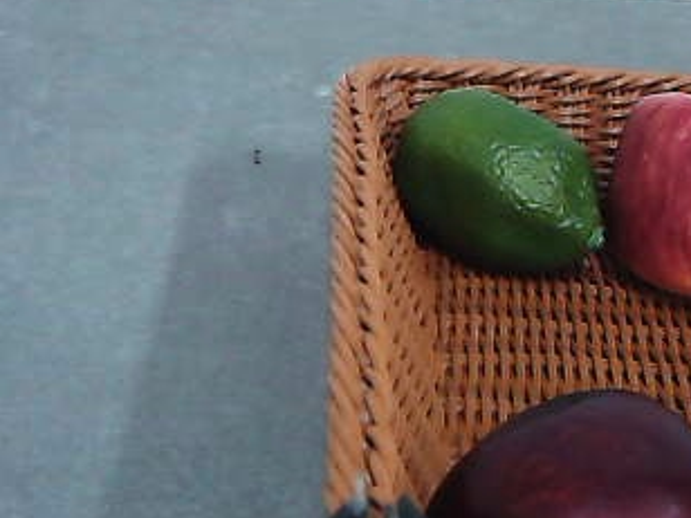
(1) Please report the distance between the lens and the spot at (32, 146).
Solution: I'd estimate 46.7 centimeters.
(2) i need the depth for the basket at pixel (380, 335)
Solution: It's roughly 24.5 centimeters from the lens.
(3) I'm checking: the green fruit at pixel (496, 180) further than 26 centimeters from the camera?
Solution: yes
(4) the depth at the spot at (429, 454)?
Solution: It's roughly 26.9 centimeters from the lens.
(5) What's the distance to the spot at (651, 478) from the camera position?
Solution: It's roughly 20.1 centimeters from the lens.
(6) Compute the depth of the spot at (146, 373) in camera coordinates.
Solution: About 33.3 centimeters from the camera.
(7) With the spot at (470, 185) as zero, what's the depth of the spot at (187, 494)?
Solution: Looks like -6.3 centimeters.
